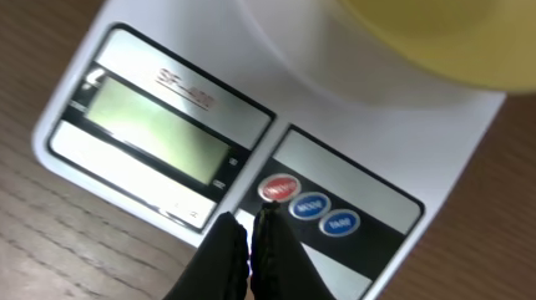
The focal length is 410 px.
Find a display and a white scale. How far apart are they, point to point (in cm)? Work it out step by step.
Display: pixel (138, 121), depth ≈ 14.7 cm
White scale: pixel (216, 113), depth ≈ 14.9 cm
Difference across the image ≈ 2.8 cm
Depth difference = 14.9 - 14.7 = 0.2 cm
Straight-line distance = sqrt(difference across the image^2 + depth difference^2) = sqrt(2.8^2 + 0.2^2) = 2.8 cm
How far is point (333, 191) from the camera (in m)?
0.158
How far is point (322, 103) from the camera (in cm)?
15.2
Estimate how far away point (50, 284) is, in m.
0.164
